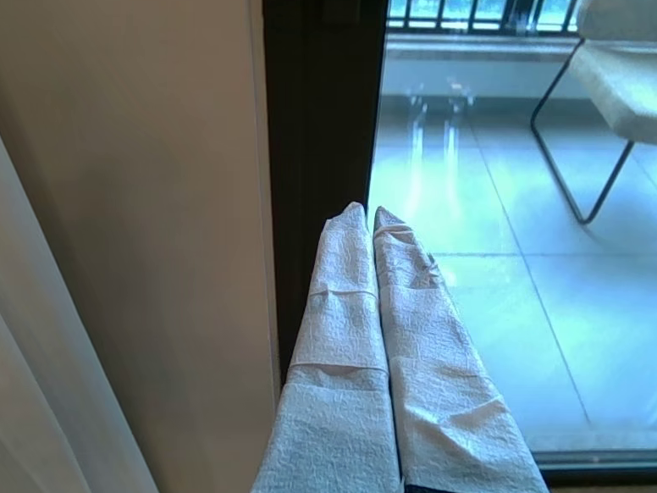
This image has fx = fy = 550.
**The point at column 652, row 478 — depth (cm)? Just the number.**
116.8

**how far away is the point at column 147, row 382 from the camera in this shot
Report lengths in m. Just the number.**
0.672

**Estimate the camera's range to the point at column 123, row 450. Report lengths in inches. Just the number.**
24.3

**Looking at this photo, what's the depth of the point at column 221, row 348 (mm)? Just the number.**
634

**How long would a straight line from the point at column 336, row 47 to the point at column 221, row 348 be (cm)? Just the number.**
35.2

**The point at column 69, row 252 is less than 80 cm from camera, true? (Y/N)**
Y

